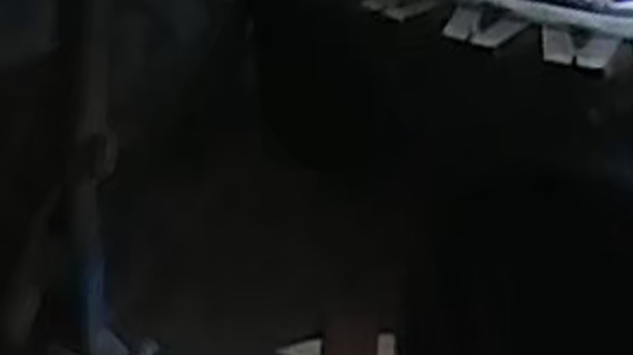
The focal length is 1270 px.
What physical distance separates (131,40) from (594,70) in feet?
1.360

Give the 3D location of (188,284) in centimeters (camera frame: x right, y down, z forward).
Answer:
(-13.2, 10.9, 129.9)

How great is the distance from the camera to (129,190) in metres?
1.235

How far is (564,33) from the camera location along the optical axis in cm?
115.1

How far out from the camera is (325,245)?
4.187 feet

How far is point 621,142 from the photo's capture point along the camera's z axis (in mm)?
1113

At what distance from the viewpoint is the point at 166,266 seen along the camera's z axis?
1286 millimetres

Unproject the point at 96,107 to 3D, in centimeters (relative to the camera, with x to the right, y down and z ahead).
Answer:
(-10.2, -3.2, 58.9)

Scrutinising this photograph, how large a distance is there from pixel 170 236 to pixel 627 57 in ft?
1.551

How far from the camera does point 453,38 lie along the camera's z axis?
1.139 m

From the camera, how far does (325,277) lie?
1.302m

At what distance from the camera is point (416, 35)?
114.6 centimetres

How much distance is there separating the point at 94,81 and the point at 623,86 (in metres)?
0.658

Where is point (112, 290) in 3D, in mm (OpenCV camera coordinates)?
(-210, 116, 1299)

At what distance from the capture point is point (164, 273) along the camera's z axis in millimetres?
1288

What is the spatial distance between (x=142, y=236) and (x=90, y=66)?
2.334 feet

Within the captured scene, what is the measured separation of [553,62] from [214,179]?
0.339 meters

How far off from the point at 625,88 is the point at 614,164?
0.223 ft
